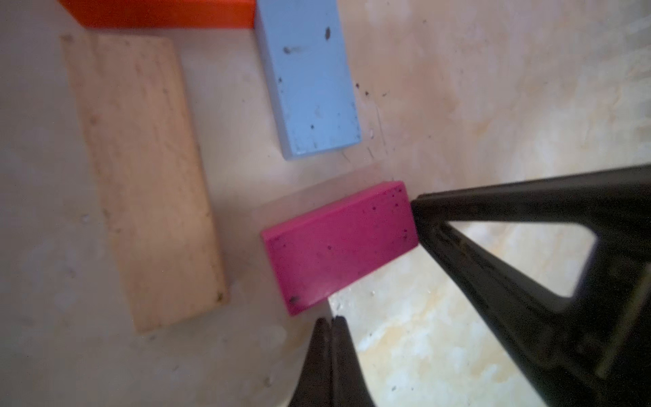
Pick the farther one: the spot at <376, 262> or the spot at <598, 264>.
The spot at <376, 262>
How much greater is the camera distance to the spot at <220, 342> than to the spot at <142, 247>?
2.1 cm
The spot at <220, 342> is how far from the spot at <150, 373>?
2.2 cm
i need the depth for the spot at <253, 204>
8.6 cm
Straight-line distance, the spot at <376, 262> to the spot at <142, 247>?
7.6 cm
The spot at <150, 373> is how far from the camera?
7.5 cm
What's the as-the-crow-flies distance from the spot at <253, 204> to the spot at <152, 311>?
4.2 cm
